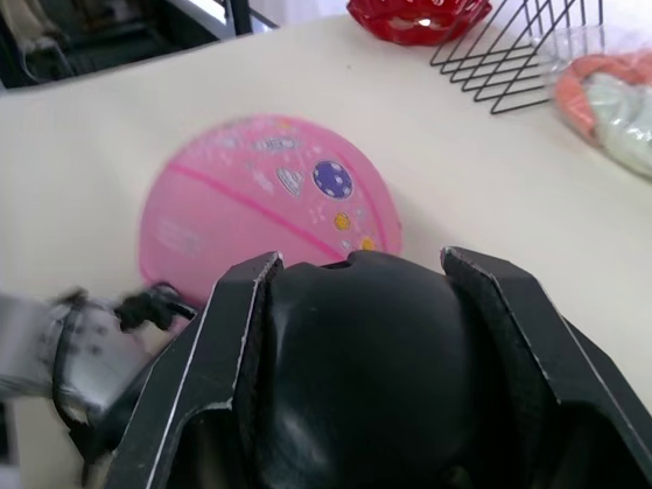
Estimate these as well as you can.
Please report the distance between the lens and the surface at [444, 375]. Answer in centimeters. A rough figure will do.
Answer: 7 centimeters.
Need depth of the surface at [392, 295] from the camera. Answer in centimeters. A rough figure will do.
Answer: 7 centimeters.
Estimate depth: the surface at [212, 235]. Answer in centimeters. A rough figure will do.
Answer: 26 centimeters.
